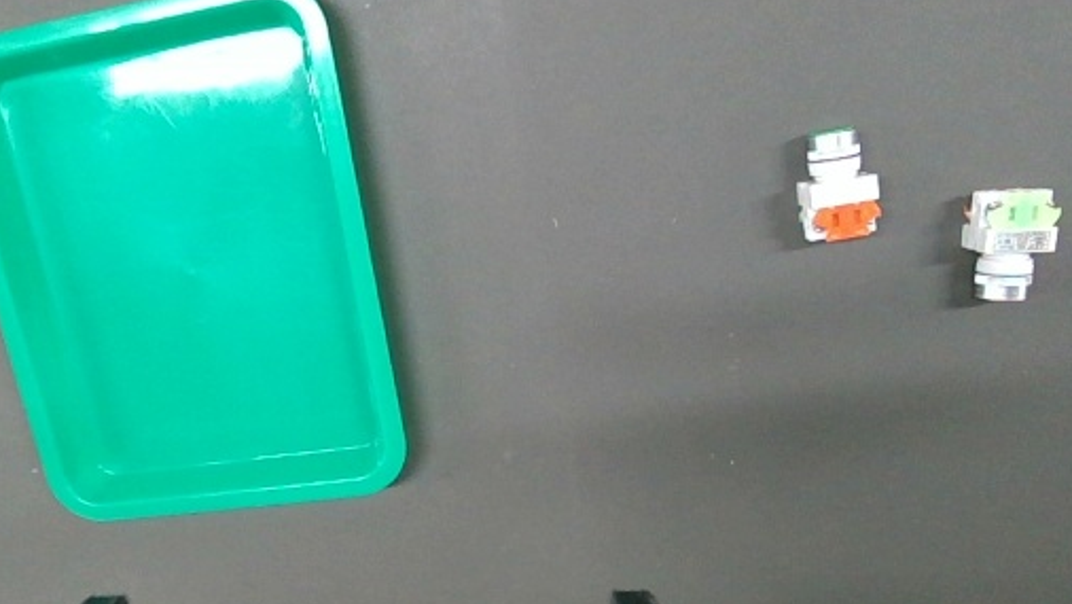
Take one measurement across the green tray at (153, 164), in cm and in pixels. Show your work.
True size ≈ 33.0 cm
Edge pixels: (120, 6), (224, 506)
Size in pixels = √((224 − 120)² + (506 − 6)²) = 511 px
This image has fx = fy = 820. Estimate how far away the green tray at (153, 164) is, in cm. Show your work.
Depth = focal length × true size / size in pixels = 820 × 33.0 / 511 = 53.0 cm
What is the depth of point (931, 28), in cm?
46.0
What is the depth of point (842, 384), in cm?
51.7
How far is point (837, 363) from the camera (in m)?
0.514
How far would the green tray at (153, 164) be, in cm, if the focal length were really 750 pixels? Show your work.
Depth = focal length × true size / size in pixels = 750 × 33.0 / 511 = 48.4 cm
